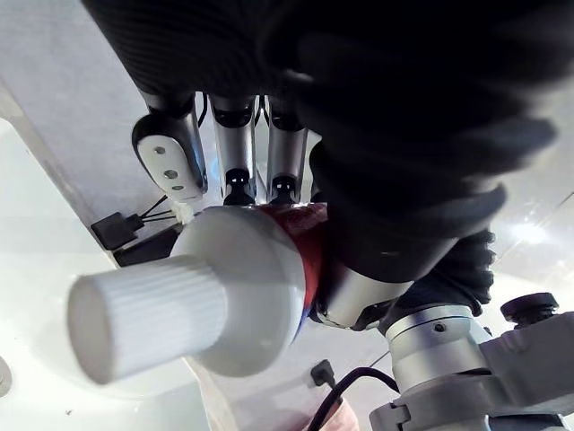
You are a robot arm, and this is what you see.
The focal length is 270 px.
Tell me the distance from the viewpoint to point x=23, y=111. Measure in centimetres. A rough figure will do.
39
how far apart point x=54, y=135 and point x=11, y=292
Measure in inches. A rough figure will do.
9
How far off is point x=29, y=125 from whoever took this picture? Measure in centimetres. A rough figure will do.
39
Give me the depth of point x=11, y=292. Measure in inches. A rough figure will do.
12
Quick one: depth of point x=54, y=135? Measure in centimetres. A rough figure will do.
40
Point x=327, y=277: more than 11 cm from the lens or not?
no
